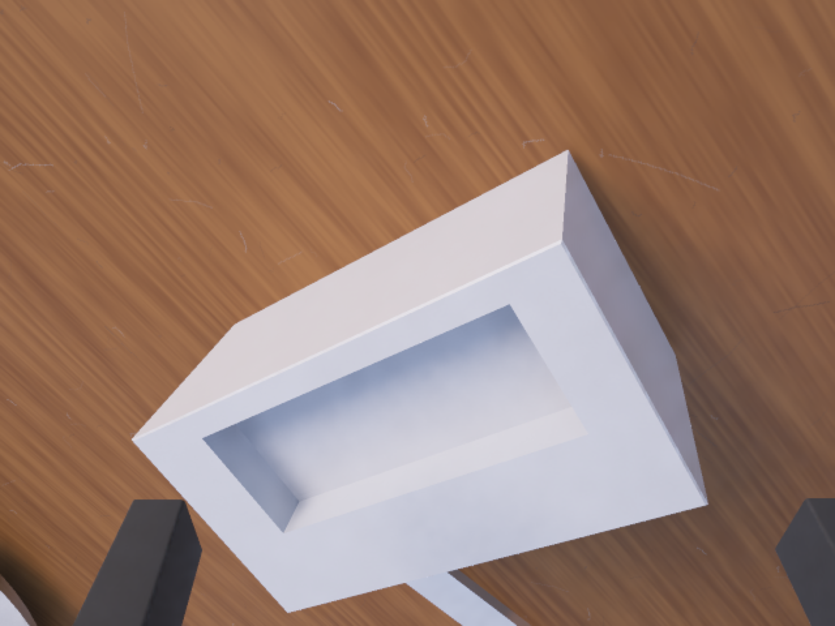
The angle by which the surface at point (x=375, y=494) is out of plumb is 0°.
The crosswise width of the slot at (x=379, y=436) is 0.04 m.
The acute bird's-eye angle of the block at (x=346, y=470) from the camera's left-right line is 32°.
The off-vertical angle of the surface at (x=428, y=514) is 90°.
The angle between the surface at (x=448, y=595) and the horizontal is 0°.
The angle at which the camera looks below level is 58°.
